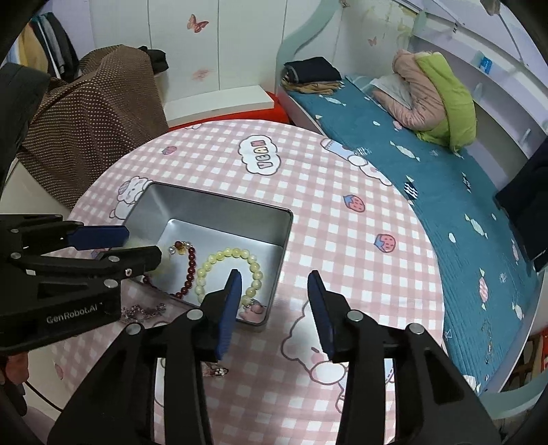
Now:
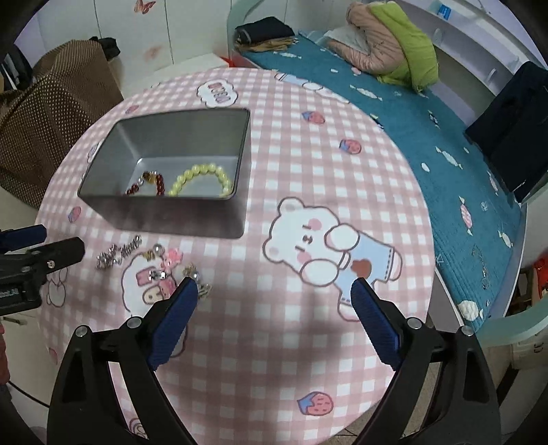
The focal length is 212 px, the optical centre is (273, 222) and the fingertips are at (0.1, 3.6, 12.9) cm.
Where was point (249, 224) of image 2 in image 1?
[273, 319]
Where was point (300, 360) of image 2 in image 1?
[293, 437]
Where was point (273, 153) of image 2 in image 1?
[308, 245]
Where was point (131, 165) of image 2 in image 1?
[162, 226]
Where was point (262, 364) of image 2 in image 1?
[259, 435]
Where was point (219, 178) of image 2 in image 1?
[250, 266]
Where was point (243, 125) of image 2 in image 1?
[285, 226]
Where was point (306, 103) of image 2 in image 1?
[349, 183]
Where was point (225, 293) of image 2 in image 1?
[239, 378]
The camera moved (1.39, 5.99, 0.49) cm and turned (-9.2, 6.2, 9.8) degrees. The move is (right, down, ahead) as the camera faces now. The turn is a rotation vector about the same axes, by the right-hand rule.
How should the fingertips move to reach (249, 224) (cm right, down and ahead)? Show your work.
Same point in image 1: (273, 319)
Lens distortion: too large to triangulate
Depth by eye ≈ 19.1 cm
Right of the camera = (x - centre x) × depth / focal length = (249 - 273) × 19.1 / 212 = -2.2 cm
Down from the camera = (y - centre y) × depth / focal length = (224 - 222) × 19.1 / 212 = 0.2 cm
Offset = (right, down, depth) - fingertips = (-2.2, 0.2, 19.1) - (0.1, 3.6, 12.9) = (-2.3, -3.4, 6.2) cm
Would closing now pinch that exact spot? no
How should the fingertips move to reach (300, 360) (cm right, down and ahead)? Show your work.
Same point in image 1: (293, 437)
Lens distortion: too large to triangulate
Depth by eye ≈ 14.4 cm
Right of the camera ≈ 2.2 cm
Down from the camera ≈ 11.1 cm
Offset = (right, down, depth) - fingertips = (2.2, 11.1, 14.4) - (0.1, 3.6, 12.9) = (2.1, 7.5, 1.5) cm
Would closing now pinch that exact spot? no
